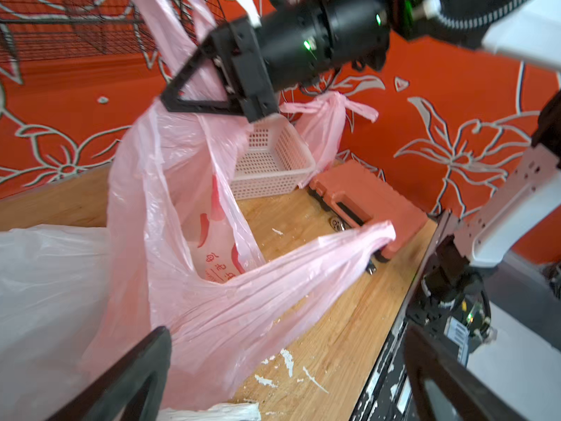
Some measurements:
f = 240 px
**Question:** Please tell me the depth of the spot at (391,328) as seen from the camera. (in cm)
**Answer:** 44.8 cm

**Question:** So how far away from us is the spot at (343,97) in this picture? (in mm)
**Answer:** 614 mm

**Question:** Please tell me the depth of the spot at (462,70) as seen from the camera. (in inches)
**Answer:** 22.0 in

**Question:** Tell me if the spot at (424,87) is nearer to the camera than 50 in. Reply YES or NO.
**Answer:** YES

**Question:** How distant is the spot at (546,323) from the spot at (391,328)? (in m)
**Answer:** 0.377 m

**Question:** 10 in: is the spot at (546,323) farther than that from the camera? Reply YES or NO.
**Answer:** YES

